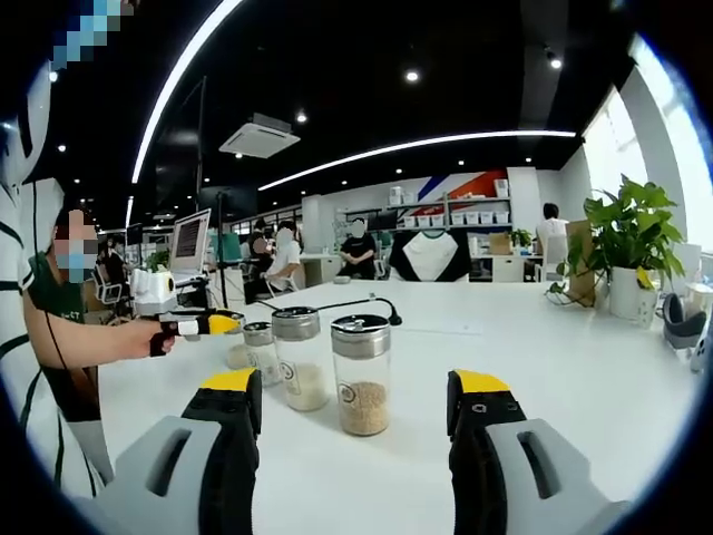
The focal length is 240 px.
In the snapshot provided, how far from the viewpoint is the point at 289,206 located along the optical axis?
5.834 m

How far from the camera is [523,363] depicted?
0.275 meters

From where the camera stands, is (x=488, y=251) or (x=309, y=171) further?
(x=309, y=171)

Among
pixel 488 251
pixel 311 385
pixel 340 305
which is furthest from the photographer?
pixel 488 251

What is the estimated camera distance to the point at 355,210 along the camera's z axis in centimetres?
571.9

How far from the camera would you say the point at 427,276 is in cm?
125.0

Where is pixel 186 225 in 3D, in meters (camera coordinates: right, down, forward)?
(-0.709, -0.176, 0.803)

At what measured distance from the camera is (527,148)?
336.7 centimetres

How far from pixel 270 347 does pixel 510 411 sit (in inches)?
11.41

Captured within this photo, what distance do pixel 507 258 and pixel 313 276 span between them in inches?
115.19

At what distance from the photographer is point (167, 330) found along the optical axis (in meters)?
0.265

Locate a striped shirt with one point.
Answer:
(13,301)

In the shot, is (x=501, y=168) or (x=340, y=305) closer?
(x=340, y=305)

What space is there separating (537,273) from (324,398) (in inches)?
103.48

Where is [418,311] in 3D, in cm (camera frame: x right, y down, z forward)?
(17.9, 12.3, 63.0)

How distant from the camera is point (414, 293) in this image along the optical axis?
0.848 meters

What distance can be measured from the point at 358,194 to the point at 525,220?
3958 millimetres

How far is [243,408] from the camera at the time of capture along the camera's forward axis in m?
0.071
